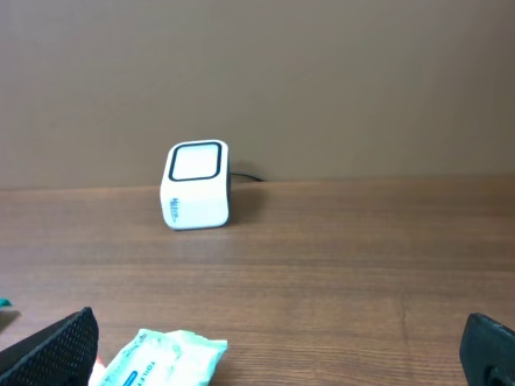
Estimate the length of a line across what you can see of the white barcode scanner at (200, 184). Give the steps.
True size ≈ 9.4 cm
Edge pixels: (161, 184), (230, 184)
Size in the image = 230 - 161 = 69 px
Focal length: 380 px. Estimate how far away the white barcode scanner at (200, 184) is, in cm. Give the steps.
Distance from the camera = focal length × true size / size in the image = 380 × 9.4 / 69 = 51.8 cm
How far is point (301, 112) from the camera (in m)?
0.589
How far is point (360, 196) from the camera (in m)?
0.567
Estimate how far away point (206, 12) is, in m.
0.537
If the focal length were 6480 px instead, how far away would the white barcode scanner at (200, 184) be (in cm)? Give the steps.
Distance from the camera = focal length × true size / size in the image = 6480 × 9.4 / 69 = 882.8 cm
